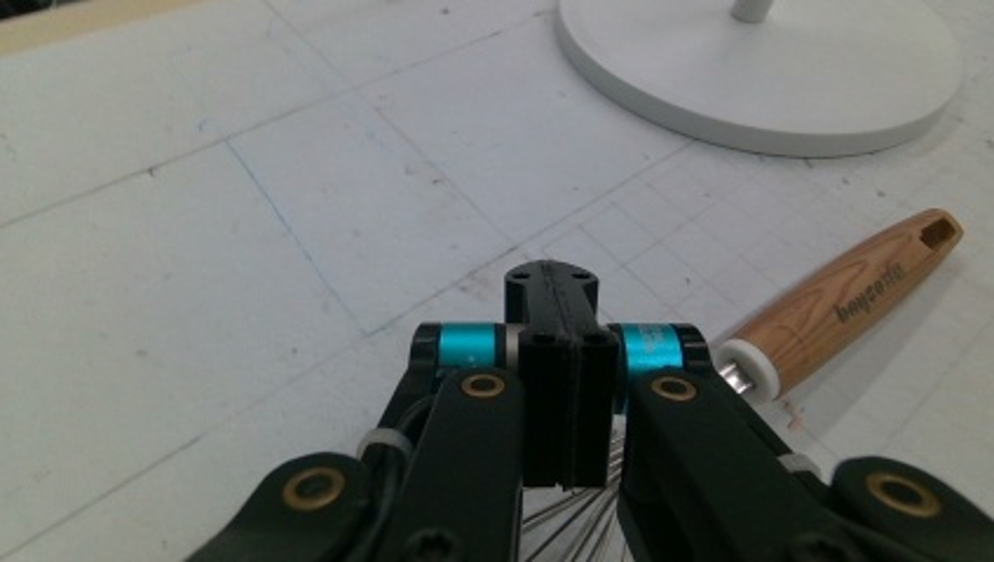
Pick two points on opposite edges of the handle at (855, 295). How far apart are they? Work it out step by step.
True size ≈ 2.3 cm
Endpoints: (832, 262), (875, 323)
Size in pixels = √((875 - 832)² + (323 - 262)²) = 75 px
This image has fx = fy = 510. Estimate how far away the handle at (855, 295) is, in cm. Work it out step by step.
Distance = focal length · true size / size in pixels = 510 · 2.3 / 75 = 15.6 cm
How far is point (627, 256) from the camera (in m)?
0.19
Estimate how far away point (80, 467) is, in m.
0.14
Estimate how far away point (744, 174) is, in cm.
21.9
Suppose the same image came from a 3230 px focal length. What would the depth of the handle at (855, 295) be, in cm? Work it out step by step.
Distance = focal length · true size / size in pixels = 3230 · 2.3 / 75 = 99.1 cm
